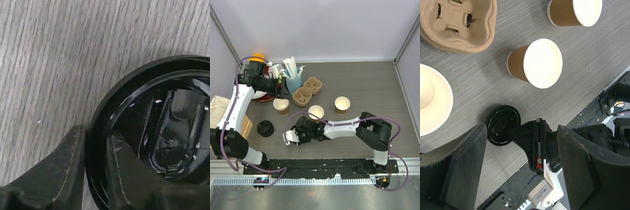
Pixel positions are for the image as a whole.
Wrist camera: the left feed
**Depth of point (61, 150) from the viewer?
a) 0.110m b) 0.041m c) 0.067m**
a)

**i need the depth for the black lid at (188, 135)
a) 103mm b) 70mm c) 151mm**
c)

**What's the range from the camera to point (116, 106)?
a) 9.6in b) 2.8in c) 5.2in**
c)

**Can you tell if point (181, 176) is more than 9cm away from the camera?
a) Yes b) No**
a)

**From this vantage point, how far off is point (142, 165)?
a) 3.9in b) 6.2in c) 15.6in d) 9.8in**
a)

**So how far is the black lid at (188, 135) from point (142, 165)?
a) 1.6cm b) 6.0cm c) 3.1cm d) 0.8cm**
b)

